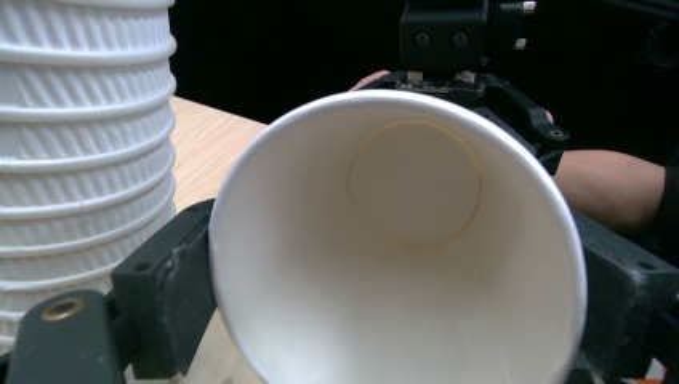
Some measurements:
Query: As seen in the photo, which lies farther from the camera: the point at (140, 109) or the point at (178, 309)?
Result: The point at (140, 109)
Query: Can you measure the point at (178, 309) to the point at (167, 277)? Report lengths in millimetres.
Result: Approx. 7 millimetres
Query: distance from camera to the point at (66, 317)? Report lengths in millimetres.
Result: Approx. 56 millimetres
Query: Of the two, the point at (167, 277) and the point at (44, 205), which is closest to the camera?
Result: The point at (167, 277)
